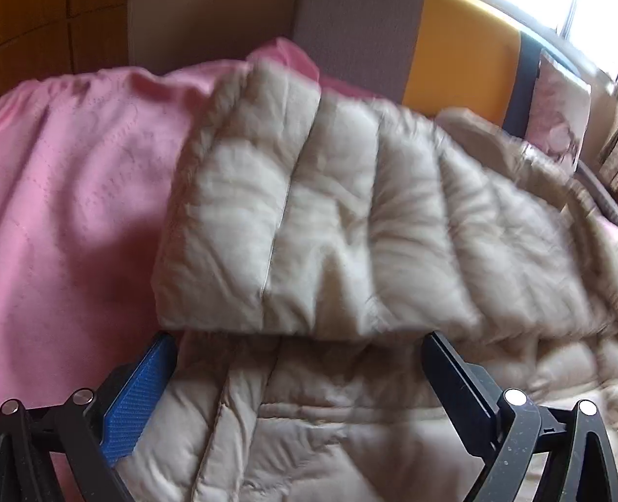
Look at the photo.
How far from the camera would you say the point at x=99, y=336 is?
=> 12.2 cm.
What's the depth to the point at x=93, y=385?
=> 10.4 cm.
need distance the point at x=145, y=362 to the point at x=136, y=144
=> 23.1 cm.
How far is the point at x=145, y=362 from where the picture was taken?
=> 8.3 cm.
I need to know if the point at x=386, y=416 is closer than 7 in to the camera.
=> Yes.
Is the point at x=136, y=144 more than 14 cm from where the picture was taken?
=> Yes.
